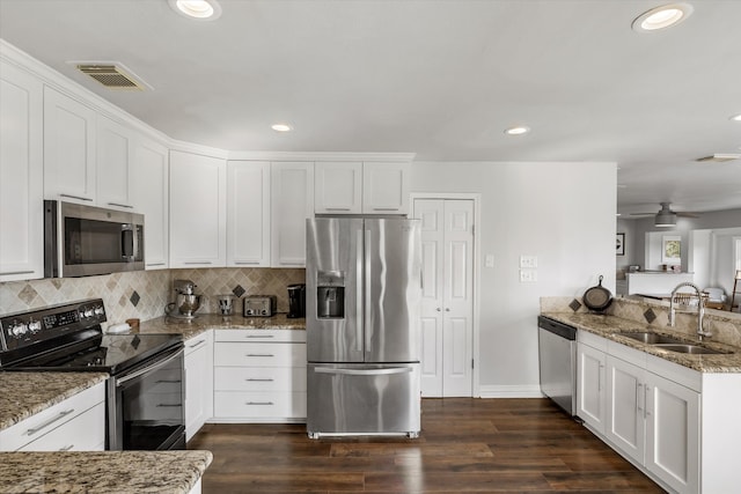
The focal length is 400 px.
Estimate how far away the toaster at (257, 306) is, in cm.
373.8
